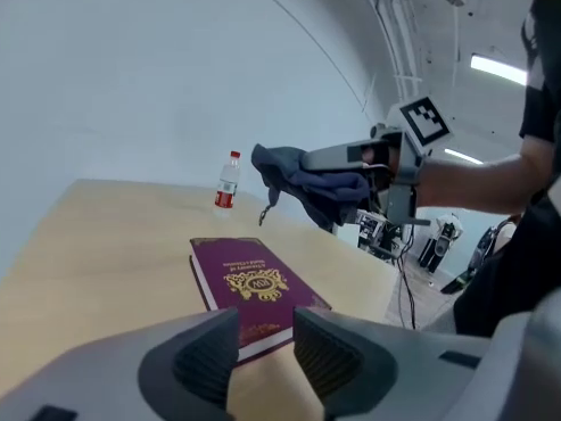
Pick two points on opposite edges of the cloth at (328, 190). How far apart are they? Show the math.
True span ≈ 13.8 cm
Edge pixels: (266, 184), (369, 195)
Apparent span = √((369 − 266)² + (195 − 184)²) = 104 px
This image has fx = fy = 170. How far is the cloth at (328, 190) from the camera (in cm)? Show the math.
Distance = focal length × true span / apparent span = 170 × 13.8 / 104 = 22.6 cm
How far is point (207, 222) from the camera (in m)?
0.532
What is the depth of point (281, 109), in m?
1.170
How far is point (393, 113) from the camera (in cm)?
15.5
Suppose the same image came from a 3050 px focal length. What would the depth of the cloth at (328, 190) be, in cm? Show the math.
Distance = focal length × true span / apparent span = 3050 × 13.8 / 104 = 404.7 cm
